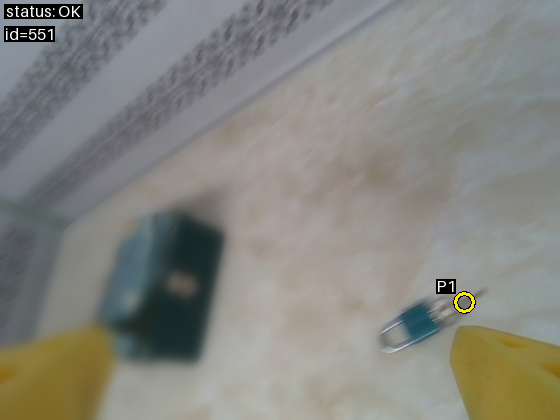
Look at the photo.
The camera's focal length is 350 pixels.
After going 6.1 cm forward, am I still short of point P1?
Yes.

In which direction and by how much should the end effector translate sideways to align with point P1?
Right 14.1 cm.

